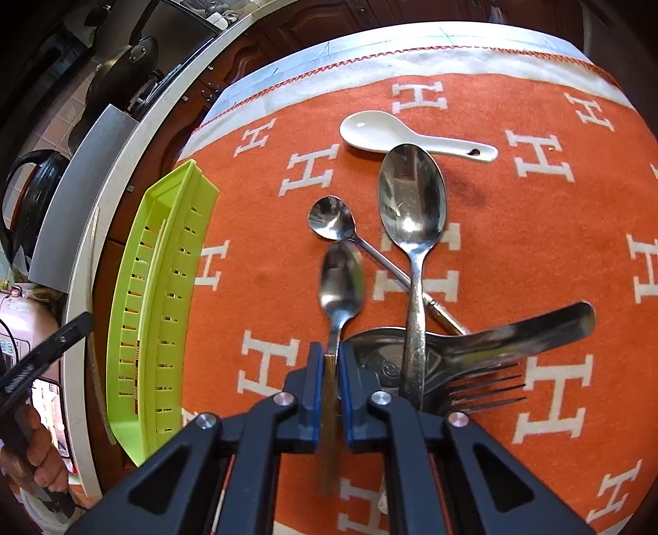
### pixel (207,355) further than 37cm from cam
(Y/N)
N

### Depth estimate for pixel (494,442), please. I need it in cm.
5.1cm

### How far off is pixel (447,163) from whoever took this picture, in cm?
13.5cm

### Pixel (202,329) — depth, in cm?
19.0cm

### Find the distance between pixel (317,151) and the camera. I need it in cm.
18.5cm

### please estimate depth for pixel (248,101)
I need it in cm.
28.1cm

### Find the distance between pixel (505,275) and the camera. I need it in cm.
10.7cm

